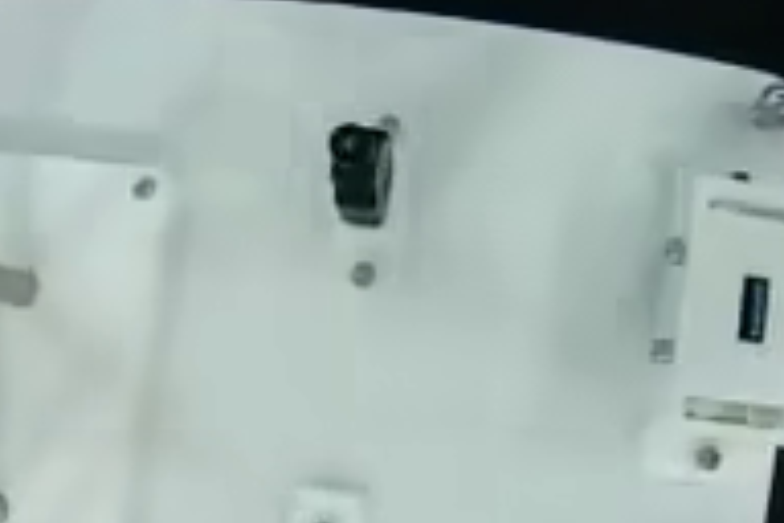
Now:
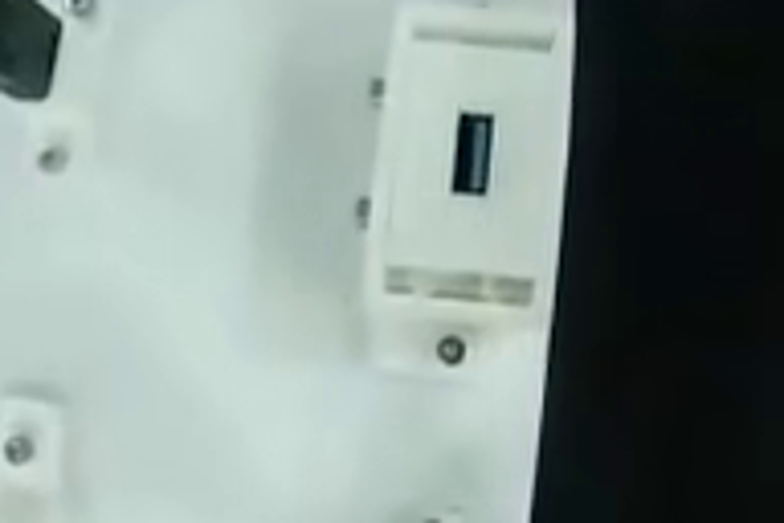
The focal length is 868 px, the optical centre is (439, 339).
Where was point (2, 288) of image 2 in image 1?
[305, 388]
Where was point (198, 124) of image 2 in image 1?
[497, 255]
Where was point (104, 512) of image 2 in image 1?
out of view
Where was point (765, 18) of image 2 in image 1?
out of view
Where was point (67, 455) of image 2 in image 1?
out of view
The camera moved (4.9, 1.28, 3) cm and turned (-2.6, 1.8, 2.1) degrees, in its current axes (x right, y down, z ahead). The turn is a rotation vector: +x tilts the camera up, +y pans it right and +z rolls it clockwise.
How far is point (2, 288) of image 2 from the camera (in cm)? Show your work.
Match in image 1: (305, 388)
Lens distortion: too large to triangulate
Depth ≈ 14.8 cm
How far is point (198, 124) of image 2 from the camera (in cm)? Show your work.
Match in image 1: (497, 255)
Lens distortion: too large to triangulate
Depth ≈ 14.8 cm
